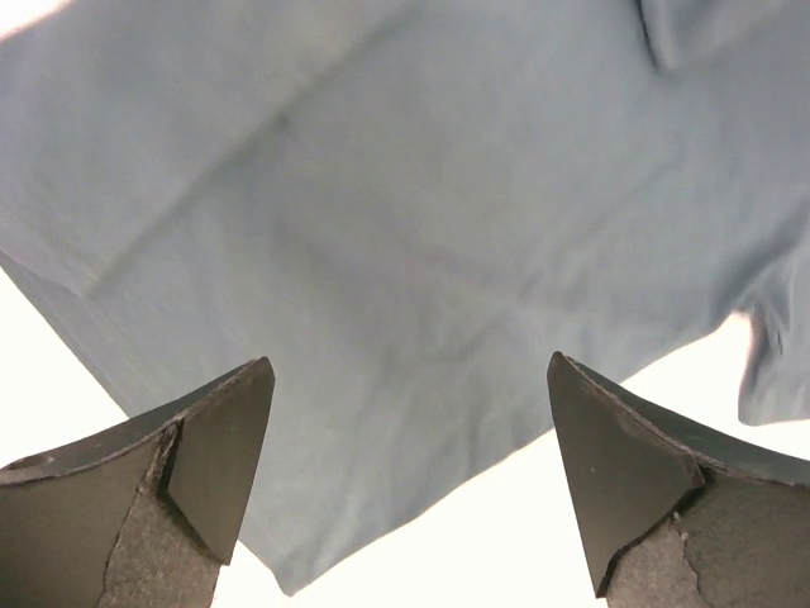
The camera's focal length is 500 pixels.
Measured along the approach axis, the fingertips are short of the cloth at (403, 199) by 15 centimetres.
